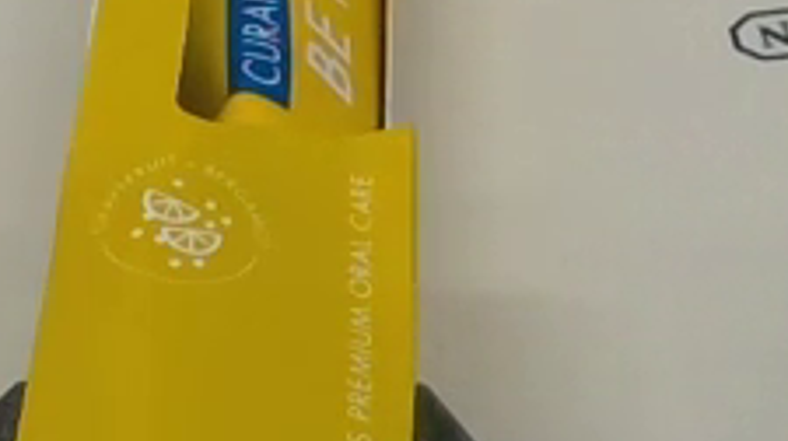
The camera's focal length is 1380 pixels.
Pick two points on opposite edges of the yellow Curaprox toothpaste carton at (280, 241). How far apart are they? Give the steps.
True span ≈ 3.4 cm
Opposite edges: (57, 241), (411, 241)
Apparent span = 411 - 57 = 354 px
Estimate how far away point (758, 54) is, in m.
0.188
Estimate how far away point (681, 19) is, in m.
0.194
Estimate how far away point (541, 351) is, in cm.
16.3
